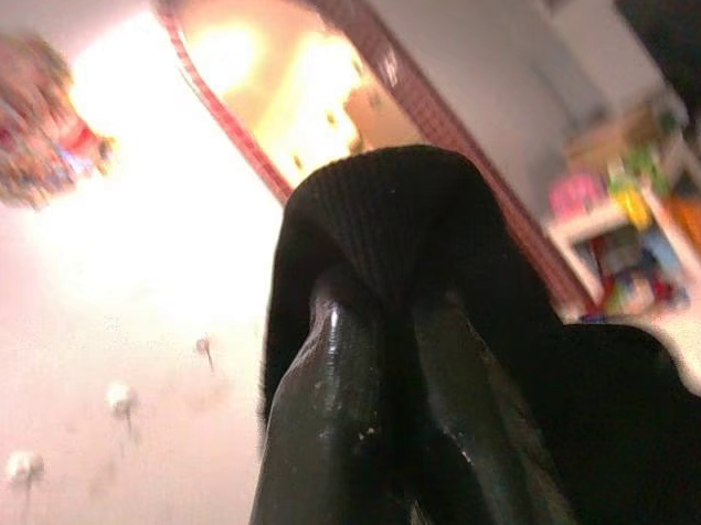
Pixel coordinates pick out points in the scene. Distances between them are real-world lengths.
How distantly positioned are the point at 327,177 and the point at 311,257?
0.017 m

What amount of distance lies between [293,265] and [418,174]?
33mm

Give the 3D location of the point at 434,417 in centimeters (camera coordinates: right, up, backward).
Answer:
(1.1, -2.0, -5.8)

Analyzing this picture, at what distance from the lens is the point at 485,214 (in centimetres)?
9.2

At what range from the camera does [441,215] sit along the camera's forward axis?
0.281ft

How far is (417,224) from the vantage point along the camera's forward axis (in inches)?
3.21

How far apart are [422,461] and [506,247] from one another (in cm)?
5.5

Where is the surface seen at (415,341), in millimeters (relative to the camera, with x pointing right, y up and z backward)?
(10, -12, -67)

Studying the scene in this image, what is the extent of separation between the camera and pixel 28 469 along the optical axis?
0.895 meters

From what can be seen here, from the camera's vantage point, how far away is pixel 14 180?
107.2cm

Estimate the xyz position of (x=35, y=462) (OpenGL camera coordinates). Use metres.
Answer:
(-0.632, -0.403, -0.902)

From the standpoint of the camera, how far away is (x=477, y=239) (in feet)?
0.295

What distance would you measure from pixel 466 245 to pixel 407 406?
0.039 meters

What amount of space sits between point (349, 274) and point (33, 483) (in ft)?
3.652

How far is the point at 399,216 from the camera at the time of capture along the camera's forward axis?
82 mm

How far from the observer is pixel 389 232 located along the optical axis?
80 millimetres

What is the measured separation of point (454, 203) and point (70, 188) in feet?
4.127

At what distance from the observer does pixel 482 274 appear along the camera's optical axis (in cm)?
9.5
